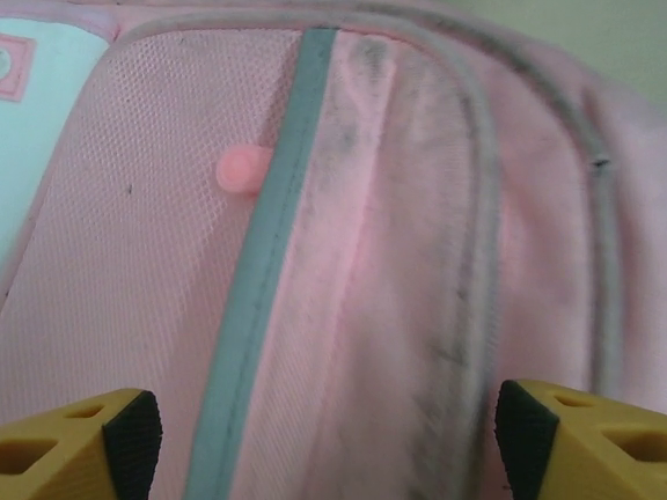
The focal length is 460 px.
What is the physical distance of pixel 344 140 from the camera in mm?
119

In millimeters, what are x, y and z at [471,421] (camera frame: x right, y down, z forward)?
(29, 37, 98)

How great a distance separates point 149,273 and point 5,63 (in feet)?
0.38

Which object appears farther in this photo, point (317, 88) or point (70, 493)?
point (317, 88)

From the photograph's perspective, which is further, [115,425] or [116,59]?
[116,59]

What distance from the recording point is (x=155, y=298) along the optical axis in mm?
129

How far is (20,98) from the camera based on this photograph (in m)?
0.17

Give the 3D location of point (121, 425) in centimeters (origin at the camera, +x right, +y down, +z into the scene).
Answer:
(-3.7, 3.1, 7.8)

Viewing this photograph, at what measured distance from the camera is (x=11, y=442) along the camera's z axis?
0.229 feet

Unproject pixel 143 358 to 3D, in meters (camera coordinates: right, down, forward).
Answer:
(-0.054, 0.030, 0.126)

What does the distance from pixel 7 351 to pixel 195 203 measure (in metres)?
0.07

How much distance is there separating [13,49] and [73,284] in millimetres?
105

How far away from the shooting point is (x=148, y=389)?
0.12 metres

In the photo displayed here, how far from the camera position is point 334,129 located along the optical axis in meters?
0.12

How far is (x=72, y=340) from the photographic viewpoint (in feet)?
0.43

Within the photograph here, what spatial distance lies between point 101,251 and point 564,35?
248 mm

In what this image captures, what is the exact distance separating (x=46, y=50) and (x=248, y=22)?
0.09m

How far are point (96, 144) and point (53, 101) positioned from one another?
4.1 centimetres

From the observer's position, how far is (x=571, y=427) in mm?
71

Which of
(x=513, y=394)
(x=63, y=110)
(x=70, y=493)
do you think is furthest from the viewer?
(x=63, y=110)

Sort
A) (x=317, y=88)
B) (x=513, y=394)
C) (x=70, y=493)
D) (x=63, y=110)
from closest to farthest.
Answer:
(x=70, y=493)
(x=513, y=394)
(x=317, y=88)
(x=63, y=110)

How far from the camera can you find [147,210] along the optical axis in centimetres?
13.5
